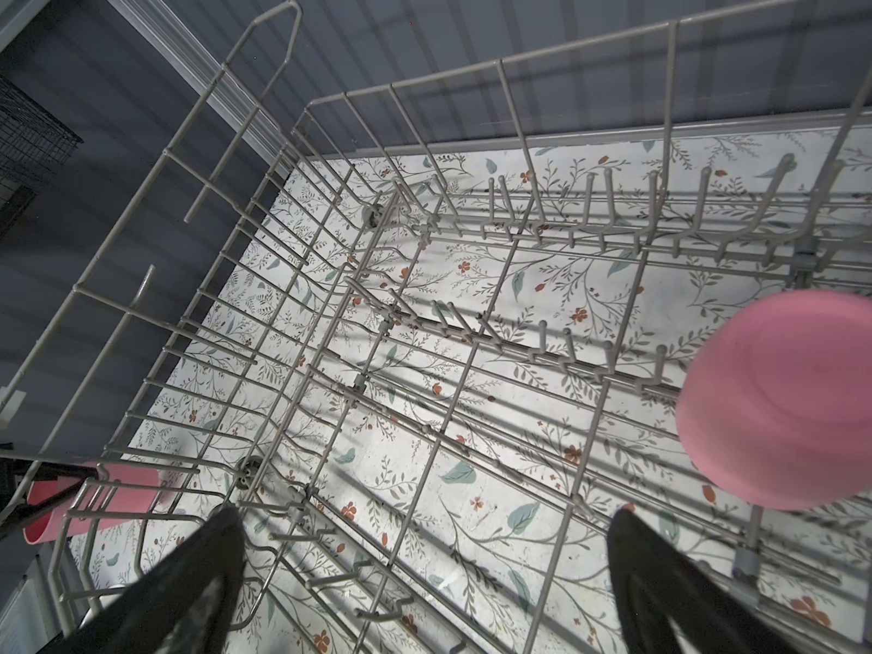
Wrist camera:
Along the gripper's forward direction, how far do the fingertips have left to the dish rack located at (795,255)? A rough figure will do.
0.16 metres
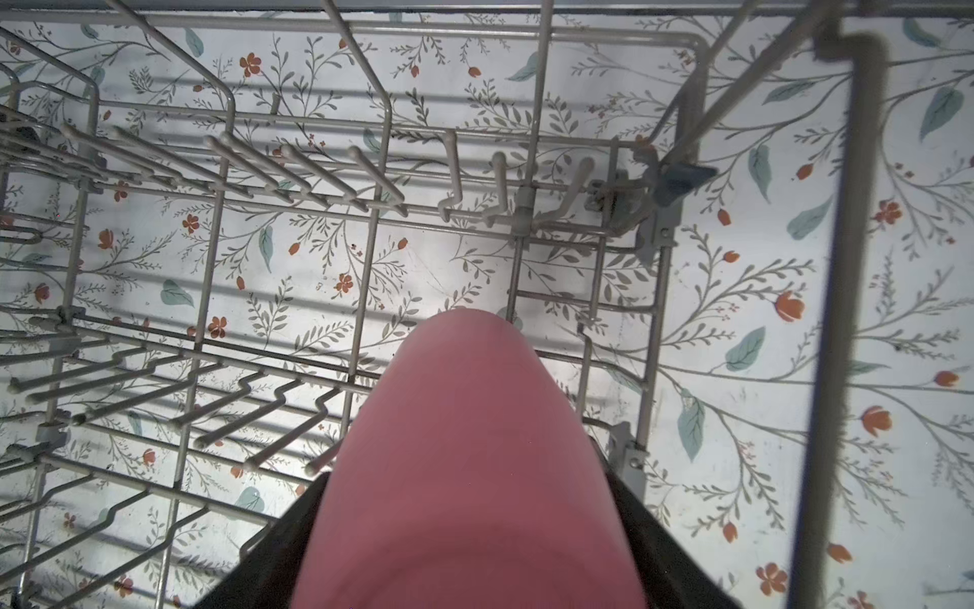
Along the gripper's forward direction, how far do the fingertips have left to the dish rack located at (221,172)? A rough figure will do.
0.21 metres
